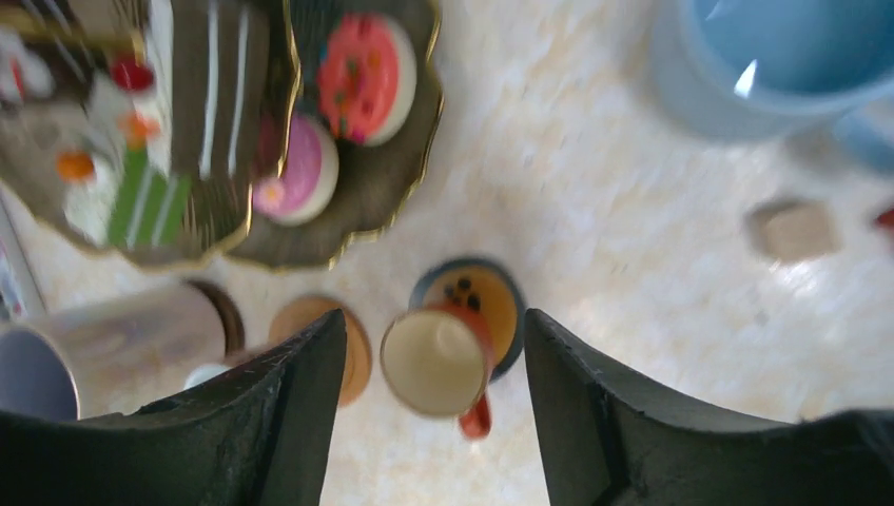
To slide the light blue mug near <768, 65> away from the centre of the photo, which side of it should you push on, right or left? left
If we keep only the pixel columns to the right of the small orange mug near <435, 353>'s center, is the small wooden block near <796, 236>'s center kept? yes
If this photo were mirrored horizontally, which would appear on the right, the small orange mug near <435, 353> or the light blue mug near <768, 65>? the small orange mug
